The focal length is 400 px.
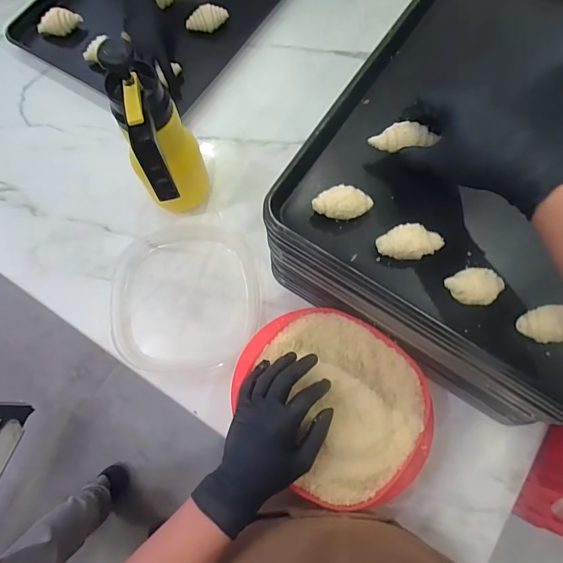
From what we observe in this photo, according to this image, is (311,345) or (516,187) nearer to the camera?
(516,187)

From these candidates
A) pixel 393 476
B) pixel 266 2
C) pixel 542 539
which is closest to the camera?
pixel 393 476

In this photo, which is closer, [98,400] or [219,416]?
[219,416]

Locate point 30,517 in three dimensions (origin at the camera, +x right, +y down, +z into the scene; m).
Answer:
(-0.893, 0.839, 1.418)

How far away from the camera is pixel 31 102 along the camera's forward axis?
730mm

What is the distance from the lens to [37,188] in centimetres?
67.5

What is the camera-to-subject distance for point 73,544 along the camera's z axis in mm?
1063

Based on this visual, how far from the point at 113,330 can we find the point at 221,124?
0.39 meters

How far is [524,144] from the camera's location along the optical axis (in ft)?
1.11

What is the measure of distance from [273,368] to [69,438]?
137.8 centimetres

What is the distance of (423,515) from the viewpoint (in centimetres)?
52.6

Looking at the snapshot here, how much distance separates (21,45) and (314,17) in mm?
561

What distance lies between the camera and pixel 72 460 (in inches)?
57.76

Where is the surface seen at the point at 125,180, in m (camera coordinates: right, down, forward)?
(-0.263, -0.171, 0.681)

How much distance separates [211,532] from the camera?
396 millimetres

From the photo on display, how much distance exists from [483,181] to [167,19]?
2.327 feet

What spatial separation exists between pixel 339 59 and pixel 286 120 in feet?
0.53

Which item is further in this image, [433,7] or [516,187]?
[433,7]

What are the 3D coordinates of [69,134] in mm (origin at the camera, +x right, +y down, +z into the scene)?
(-377, -261, 714)

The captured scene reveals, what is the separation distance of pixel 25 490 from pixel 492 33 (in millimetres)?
1846

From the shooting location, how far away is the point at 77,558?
1.16m

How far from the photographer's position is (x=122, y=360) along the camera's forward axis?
0.57 m

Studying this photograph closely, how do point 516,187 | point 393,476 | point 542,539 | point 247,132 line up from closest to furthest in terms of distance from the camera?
point 516,187, point 393,476, point 247,132, point 542,539
